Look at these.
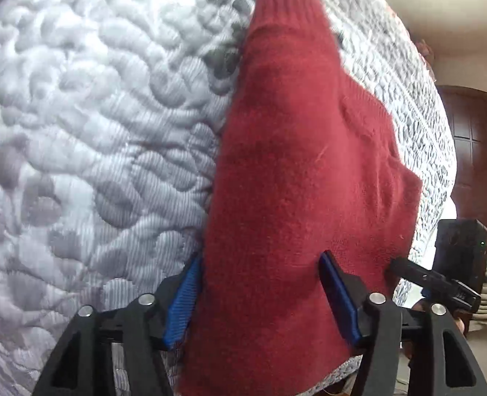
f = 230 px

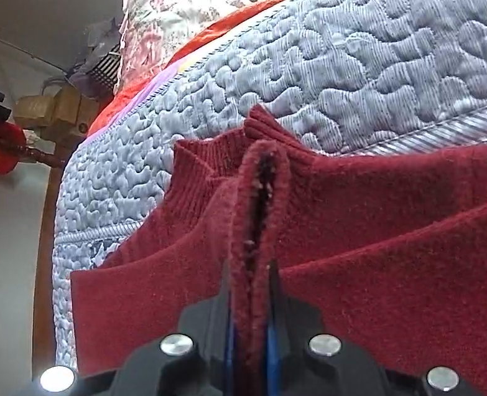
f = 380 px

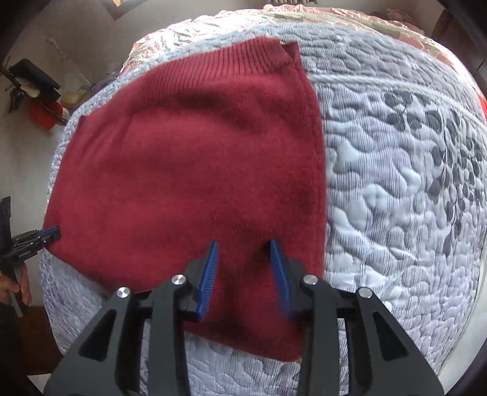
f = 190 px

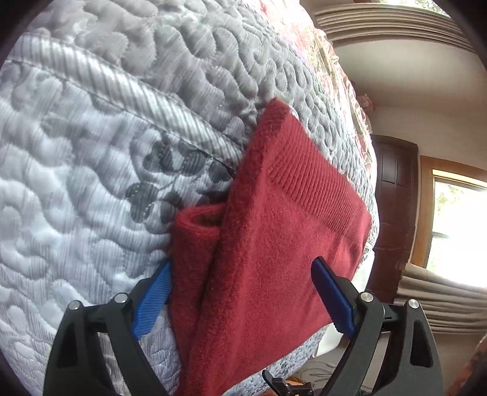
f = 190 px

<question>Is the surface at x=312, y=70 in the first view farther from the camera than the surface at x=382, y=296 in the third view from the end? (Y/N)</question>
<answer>N</answer>
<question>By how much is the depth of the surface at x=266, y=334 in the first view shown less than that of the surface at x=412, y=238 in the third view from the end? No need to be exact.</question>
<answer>8 centimetres</answer>
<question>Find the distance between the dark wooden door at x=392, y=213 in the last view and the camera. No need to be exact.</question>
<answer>118 centimetres</answer>
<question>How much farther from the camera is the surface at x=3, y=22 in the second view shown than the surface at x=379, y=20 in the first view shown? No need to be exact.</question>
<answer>176 centimetres</answer>
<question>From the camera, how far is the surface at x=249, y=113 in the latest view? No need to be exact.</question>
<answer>12 centimetres</answer>
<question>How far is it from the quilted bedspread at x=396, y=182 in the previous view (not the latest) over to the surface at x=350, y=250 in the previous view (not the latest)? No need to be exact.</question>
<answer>7 centimetres</answer>
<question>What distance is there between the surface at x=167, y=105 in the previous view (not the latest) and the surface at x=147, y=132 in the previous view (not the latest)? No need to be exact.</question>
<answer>4 centimetres</answer>
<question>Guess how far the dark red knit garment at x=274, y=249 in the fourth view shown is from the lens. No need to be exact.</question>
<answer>16 centimetres</answer>
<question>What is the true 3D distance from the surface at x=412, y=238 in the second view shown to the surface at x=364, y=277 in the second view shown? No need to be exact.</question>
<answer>3 centimetres</answer>
